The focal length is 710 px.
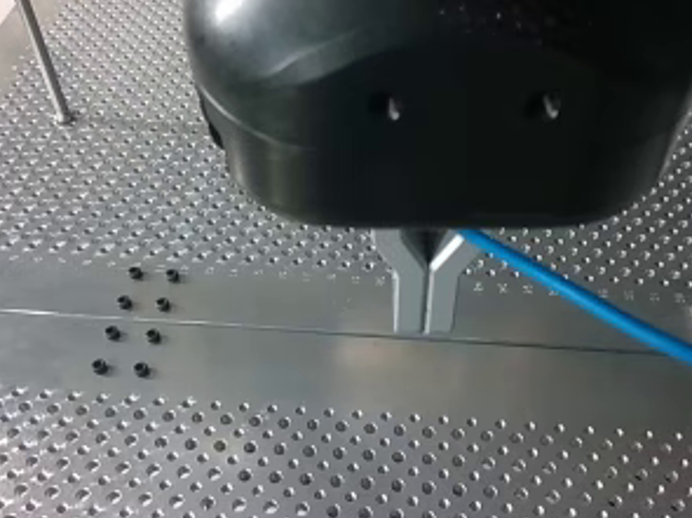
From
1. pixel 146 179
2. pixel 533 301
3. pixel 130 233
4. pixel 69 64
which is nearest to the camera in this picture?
pixel 533 301

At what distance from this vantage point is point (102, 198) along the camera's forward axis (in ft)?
2.109

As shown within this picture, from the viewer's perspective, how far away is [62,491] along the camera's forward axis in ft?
1.510

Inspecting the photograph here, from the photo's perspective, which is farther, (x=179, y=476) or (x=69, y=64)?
(x=69, y=64)

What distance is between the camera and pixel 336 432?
486 mm

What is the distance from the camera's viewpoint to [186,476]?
46.6cm

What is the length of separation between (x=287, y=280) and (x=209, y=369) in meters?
0.099

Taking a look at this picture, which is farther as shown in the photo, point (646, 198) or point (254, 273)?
point (646, 198)

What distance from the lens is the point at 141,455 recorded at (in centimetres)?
47.9

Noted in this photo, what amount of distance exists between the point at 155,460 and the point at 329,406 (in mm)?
120

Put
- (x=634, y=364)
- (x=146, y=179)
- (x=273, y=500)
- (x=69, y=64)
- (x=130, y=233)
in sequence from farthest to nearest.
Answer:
(x=69, y=64), (x=146, y=179), (x=130, y=233), (x=634, y=364), (x=273, y=500)

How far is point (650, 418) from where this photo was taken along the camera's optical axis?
49.1 cm

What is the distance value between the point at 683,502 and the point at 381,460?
19.7cm

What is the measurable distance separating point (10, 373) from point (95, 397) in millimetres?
68

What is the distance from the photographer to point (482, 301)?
562 millimetres

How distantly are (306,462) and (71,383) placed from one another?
0.591ft

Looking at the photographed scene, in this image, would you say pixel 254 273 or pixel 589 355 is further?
pixel 254 273

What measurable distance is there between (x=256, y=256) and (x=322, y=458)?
0.192 meters

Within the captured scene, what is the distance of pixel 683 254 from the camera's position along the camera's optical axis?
1.947 ft

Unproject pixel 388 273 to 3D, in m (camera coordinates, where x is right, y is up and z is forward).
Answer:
(0.035, -0.012, 0.582)

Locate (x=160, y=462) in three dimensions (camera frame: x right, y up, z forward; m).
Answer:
(-0.122, -0.135, 0.472)

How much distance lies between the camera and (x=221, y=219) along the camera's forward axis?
0.624 m

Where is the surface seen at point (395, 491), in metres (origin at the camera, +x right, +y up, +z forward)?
(0.032, -0.152, 0.461)
